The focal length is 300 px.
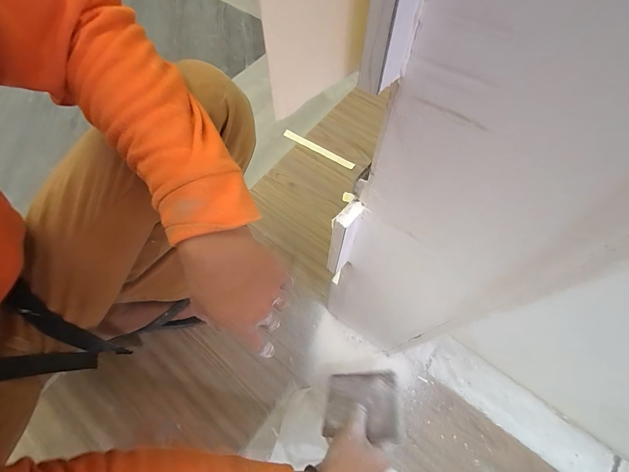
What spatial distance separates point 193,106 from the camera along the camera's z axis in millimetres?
282

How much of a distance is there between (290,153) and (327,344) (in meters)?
0.460

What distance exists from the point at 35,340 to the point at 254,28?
3.327 feet

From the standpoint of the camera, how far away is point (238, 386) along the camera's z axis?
523 mm

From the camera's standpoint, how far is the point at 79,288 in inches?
14.04

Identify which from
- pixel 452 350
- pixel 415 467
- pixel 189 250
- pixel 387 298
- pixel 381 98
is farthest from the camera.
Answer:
pixel 381 98

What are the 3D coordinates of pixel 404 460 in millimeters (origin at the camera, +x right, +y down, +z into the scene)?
(143, 354, 473)

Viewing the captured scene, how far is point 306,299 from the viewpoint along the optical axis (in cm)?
58.9

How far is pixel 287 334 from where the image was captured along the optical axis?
56.0cm

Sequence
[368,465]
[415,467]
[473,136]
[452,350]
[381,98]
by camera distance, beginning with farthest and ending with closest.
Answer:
[381,98] > [452,350] > [415,467] > [368,465] > [473,136]

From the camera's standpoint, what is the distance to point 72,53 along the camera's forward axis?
0.244 metres

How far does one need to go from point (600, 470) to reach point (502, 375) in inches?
7.08

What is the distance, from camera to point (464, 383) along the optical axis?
0.519 metres

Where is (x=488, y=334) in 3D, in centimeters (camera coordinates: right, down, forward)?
(28.6, 16.2, 49.0)

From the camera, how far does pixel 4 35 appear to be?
0.681 feet

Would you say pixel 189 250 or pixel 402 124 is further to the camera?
pixel 189 250

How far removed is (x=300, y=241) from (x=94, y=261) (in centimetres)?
36.6

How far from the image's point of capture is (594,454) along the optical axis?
0.474 m

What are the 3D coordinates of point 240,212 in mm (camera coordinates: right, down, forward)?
(-61, -20, 249)

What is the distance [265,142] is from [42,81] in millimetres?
544

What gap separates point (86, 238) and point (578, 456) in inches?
30.60

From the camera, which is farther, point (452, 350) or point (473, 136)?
point (452, 350)

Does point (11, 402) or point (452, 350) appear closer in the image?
point (11, 402)
